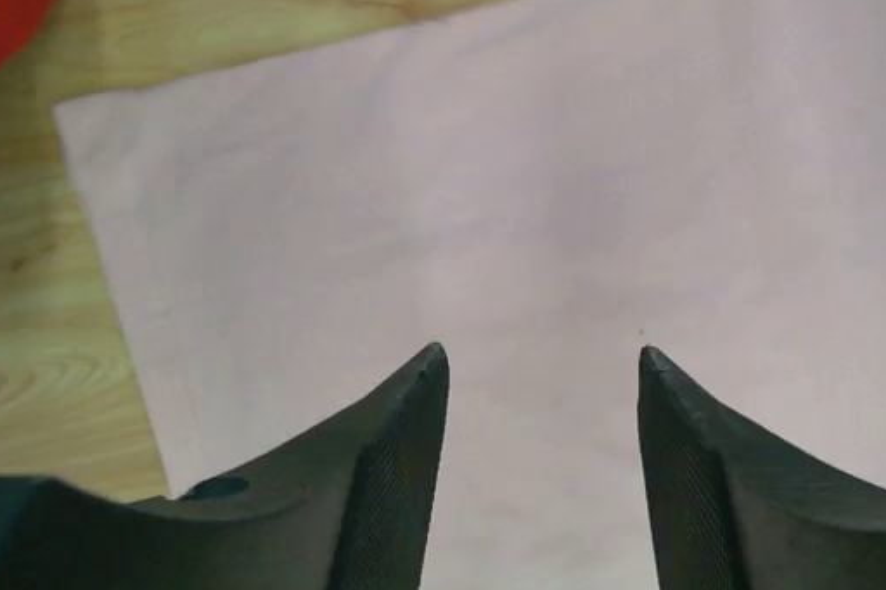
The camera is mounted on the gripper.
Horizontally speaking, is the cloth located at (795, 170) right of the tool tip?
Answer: Yes.
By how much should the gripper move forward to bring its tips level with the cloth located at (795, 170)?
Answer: 22.9 centimeters.
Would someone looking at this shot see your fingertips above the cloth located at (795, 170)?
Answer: No.
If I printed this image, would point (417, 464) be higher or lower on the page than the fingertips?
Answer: Lower.
